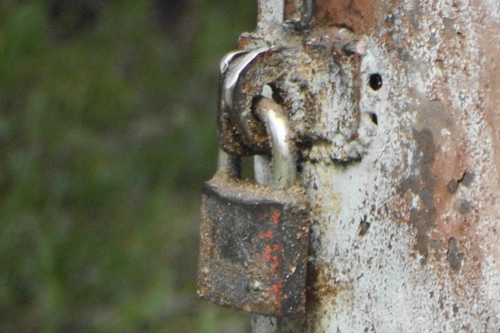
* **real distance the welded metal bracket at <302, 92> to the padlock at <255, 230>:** 53 mm
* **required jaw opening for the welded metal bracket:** 52 mm
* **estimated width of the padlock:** 38 mm
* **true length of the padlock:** 76 mm
